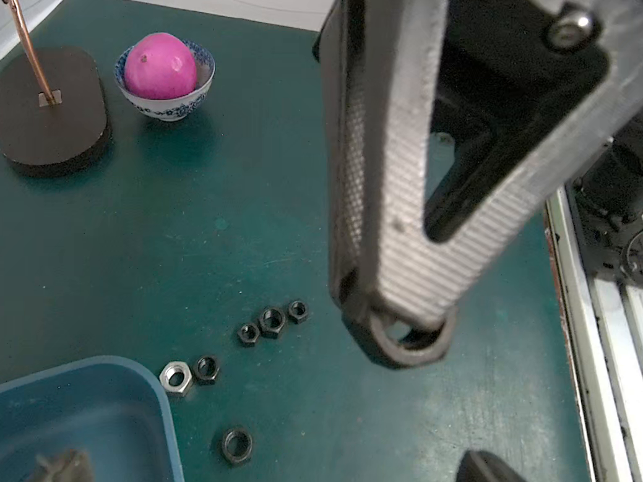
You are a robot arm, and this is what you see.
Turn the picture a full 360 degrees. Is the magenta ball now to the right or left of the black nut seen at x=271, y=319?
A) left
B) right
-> A
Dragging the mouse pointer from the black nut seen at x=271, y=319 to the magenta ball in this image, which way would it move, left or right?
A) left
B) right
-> A
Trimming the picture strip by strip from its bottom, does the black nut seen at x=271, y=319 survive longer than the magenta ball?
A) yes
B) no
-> B
